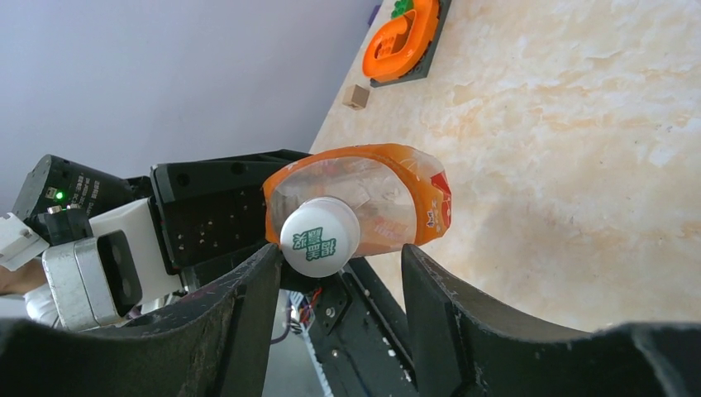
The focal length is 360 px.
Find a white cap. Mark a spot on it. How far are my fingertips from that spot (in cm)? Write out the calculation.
Where the fingertips would meet: at (341, 250), depth ≈ 14.9 cm
White cap: at (320, 235), depth ≈ 14.1 cm
Ahead = object depth - fingertip depth = 14.1 - 14.9 = -0.8 cm
Right of the fingertips ≈ -0.8 cm
Down from the fingertips ≈ -0.7 cm
Distance = sqrt(ahead^2 + right^2 + down^2) = sqrt((-0.8)^2 + (-0.8)^2 + (-0.7)^2) = 1.3 cm
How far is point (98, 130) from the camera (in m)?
0.62
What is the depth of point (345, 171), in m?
0.18
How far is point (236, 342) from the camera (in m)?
0.09
